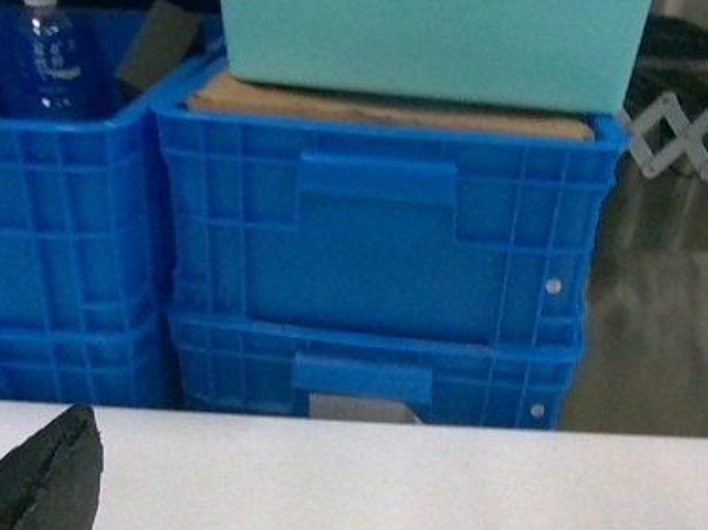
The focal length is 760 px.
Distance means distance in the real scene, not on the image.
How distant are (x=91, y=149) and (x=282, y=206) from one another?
129 millimetres

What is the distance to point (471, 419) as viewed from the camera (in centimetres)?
58.6

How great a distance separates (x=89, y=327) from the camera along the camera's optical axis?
21.15 inches

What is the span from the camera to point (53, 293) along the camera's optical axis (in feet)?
1.72

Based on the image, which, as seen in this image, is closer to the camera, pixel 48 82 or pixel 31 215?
pixel 31 215

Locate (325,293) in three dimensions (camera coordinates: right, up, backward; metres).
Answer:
(-0.021, -0.021, -0.550)

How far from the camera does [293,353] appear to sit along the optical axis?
1.868 ft

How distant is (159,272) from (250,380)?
0.353 ft

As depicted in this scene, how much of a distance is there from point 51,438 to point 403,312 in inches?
18.50

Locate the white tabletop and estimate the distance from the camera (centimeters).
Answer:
[580,521], 46.9 centimeters

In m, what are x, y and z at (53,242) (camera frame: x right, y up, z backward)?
(-0.202, 0.015, -0.507)

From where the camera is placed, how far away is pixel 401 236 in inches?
20.68

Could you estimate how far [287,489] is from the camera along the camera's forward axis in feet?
1.58

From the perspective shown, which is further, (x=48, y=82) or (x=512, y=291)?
(x=48, y=82)

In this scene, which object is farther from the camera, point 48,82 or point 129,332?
point 48,82

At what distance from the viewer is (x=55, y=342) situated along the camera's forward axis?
540 mm

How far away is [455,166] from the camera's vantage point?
0.50m

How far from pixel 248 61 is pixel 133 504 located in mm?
330
